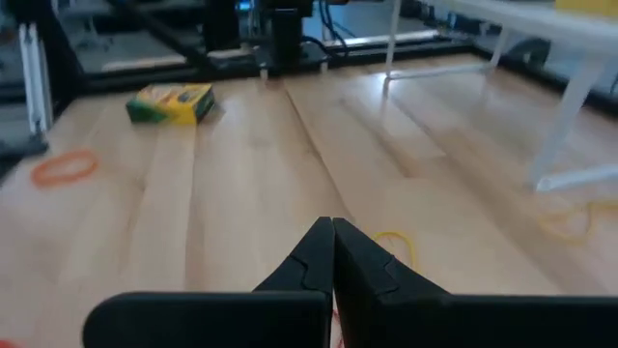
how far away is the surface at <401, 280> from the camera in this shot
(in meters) Somewhere near 0.062 meters.
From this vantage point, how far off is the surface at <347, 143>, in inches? The camera is 14.5 inches from the surface at <347, 143>.
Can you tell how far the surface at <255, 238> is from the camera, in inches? I'd say 10.1 inches.
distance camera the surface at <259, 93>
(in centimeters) I'd say 49.6 centimeters.
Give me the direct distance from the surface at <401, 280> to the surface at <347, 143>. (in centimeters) Best guess: 31.2 centimeters.
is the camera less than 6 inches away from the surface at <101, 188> No
